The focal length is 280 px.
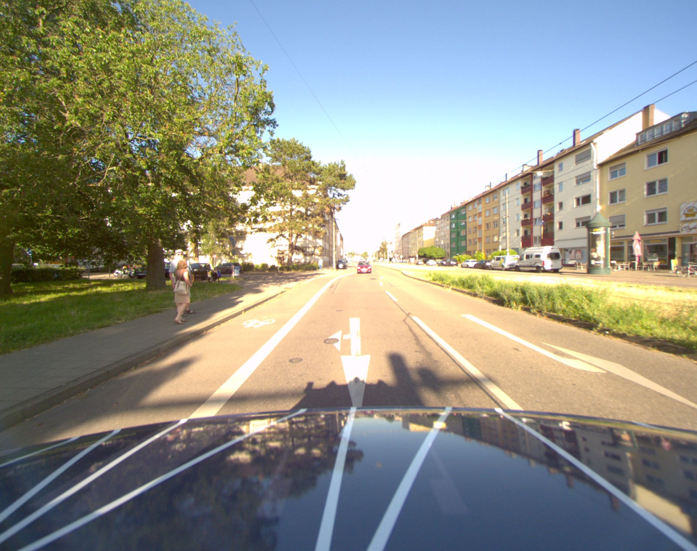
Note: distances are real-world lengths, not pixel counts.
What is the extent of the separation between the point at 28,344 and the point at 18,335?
87 cm

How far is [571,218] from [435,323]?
1649 inches

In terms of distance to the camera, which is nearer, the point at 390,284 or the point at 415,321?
the point at 415,321

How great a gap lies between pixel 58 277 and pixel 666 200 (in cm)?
5316

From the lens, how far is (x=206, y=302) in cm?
1092

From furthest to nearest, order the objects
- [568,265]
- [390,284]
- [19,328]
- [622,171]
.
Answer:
[568,265] > [622,171] > [390,284] > [19,328]

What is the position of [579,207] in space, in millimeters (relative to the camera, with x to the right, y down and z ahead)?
(29898, -8746, 35649)

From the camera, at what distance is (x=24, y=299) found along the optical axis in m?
12.7

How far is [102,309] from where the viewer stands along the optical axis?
898cm

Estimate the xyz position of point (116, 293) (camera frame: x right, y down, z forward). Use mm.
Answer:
(-10953, 819, 13616)

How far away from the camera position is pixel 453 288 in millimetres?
13060

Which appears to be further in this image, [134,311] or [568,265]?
[568,265]

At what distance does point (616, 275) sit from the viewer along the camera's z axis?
2275 cm

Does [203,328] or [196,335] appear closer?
[196,335]

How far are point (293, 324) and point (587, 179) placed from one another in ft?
152

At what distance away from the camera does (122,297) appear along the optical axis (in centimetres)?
1197

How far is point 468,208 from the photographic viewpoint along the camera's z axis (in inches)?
2767

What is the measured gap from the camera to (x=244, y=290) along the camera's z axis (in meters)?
14.8

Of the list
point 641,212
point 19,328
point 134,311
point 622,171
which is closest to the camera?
point 19,328

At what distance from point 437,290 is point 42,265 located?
91.0 ft

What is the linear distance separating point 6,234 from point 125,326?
172 inches

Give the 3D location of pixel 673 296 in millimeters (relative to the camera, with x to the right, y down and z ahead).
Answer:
(11327, 728, 9640)

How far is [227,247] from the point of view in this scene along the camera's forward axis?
52712 mm
